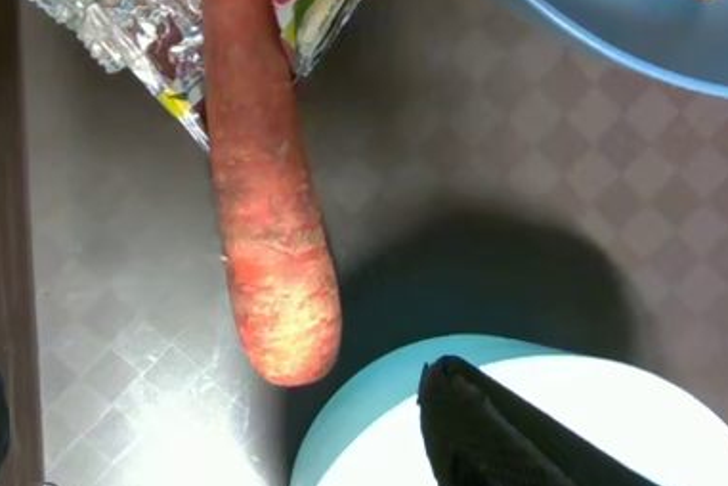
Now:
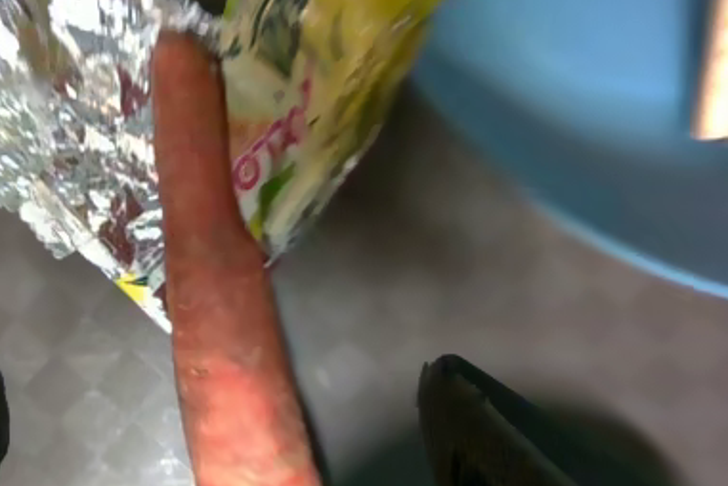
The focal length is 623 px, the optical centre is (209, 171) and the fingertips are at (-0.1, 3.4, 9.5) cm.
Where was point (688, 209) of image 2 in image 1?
[652, 41]
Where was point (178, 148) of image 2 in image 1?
out of view
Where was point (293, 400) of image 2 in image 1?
[312, 197]
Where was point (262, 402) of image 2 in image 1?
[289, 186]
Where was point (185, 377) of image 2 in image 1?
[223, 168]
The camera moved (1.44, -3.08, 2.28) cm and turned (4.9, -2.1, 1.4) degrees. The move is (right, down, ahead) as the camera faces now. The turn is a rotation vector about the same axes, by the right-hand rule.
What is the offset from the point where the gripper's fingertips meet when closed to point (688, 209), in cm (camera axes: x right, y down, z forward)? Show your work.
Match in image 1: (652, 41)
Lens distortion: small
Corrected for the turn = (652, 41) rotated by (-4.9, 2.1, -1.4) degrees = (678, 82)
Disparity in y = 82 − 209 = -127 px
Pixels from centre = 82 − 171 = -89 px
Depth = (focal length × move down − pixels from centre × move ahead) / disparity = (623 × (-3.08) − (-89) × 2.28) / (-127) = (-1918.84 − (-202.92)) / (-127) = -1715.92 / (-127) = 13.5 cm
Right of the camera = (x − centre x) × depth / focal length = (688 − 209) × 13.5 / 623 = 10.4 cm
Down from the camera = (y − centre y) × depth / focal length = (209 − 171) × 13.5 / 623 = 0.8 cm
From the fingertips = (right, down, depth) − fingertips = (10.4, 0.8, 13.5) − (-0.1, 3.4, 9.5) = (10.5, -2.6, 4.0) cm
Between the fingers? no
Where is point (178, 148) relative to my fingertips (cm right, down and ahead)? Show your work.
Match in image 1: out of view, so can't triangulate
Depth ≈ 13.0 cm
Right of the camera = (x − centre x) × depth / focal length = (178 − 209) × 13.0 / 623 = -0.6 cm
Down from the camera = (y − centre y) × depth / focal length = (148 − 171) × 13.0 / 623 = -0.5 cm
From the fingertips = (right, down, depth) − fingertips = (-0.6, -0.5, 13.0) − (-0.1, 3.4, 9.5) = (-0.5, -3.9, 3.5) cm
Between the fingers? no
